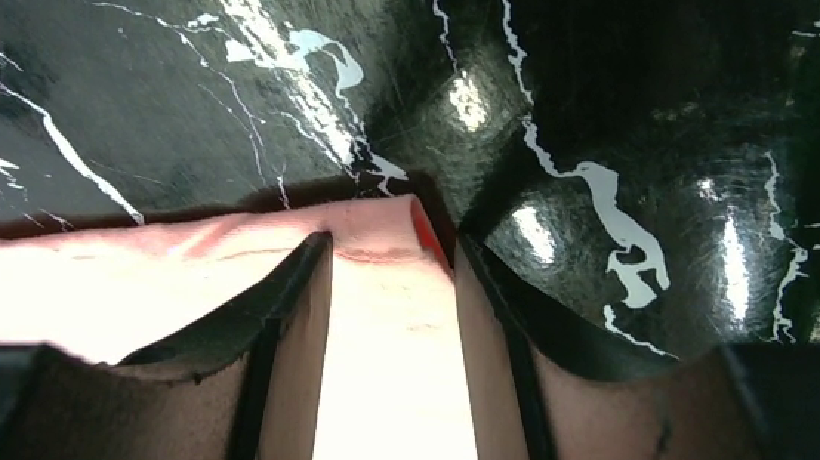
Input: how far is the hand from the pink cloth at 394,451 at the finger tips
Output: About 16.0 cm from the pink cloth at 394,451.
